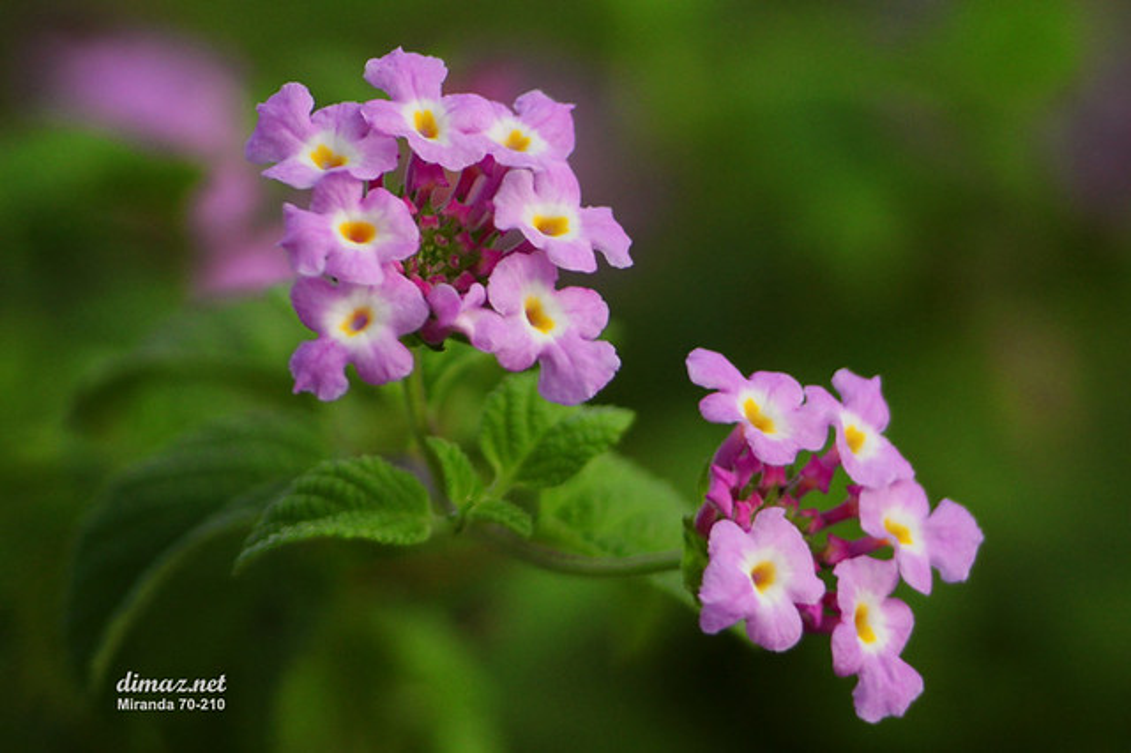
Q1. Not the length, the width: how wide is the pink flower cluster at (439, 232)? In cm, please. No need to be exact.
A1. Around 3 cm.

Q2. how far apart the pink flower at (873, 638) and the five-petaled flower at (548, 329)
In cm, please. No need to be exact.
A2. Around 3 cm.

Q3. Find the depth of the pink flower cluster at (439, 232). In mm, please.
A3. Around 135 mm.

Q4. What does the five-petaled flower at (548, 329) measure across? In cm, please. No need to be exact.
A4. Around 1 cm.

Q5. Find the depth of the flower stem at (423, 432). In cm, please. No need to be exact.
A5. Around 14 cm.

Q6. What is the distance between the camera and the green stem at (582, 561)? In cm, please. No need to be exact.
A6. Around 14 cm.

